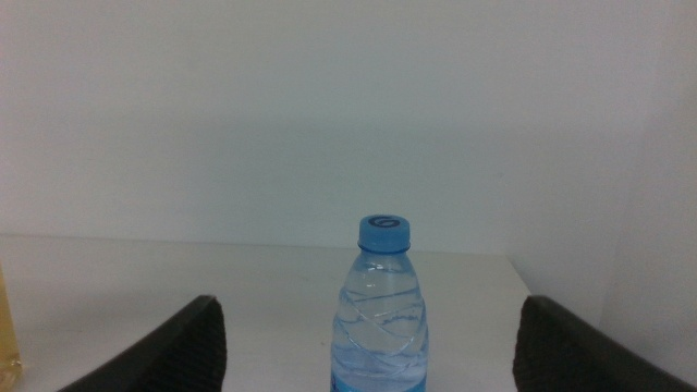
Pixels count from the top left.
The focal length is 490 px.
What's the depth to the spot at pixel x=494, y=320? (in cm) 50.0 cm
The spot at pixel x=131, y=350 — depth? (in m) 0.090 m
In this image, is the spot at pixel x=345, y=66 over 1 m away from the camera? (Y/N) N
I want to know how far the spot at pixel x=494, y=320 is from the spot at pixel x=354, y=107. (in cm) 28.8 cm
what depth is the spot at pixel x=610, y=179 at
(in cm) 61.0 cm
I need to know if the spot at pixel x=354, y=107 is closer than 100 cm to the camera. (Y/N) Y
